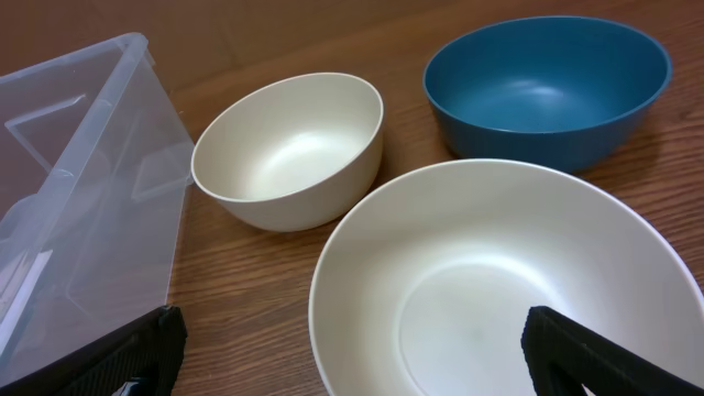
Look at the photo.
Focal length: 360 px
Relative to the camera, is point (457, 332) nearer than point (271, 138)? yes
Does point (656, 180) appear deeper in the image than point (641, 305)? yes
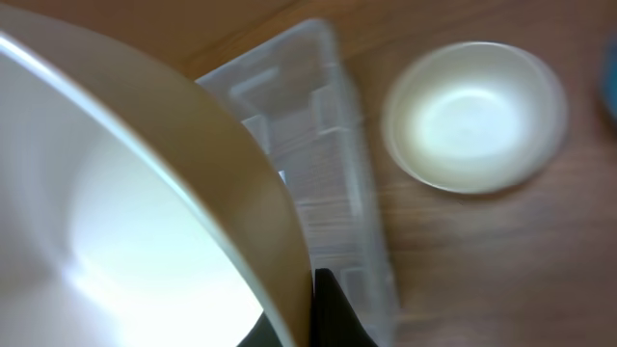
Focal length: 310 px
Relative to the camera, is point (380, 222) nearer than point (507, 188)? no
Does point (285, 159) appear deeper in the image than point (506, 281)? yes
